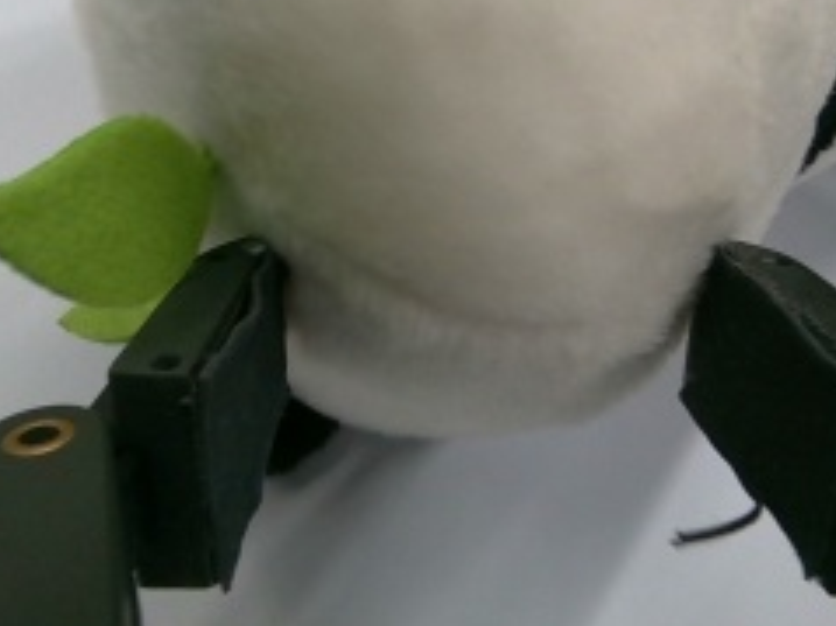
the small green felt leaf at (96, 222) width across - 26 millimetres.
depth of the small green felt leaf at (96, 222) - 84 millimetres.
